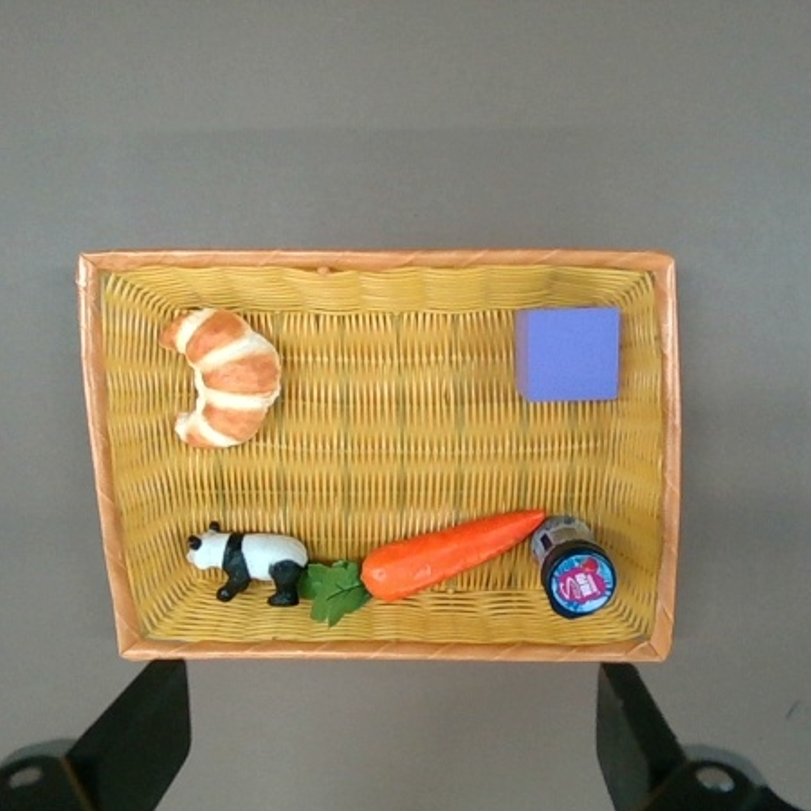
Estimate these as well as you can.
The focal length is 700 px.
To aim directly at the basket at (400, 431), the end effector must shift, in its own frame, up.
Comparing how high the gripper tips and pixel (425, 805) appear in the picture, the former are higher.
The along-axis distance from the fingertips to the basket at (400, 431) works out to 37.0 cm.
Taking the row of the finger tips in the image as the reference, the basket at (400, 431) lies above it.
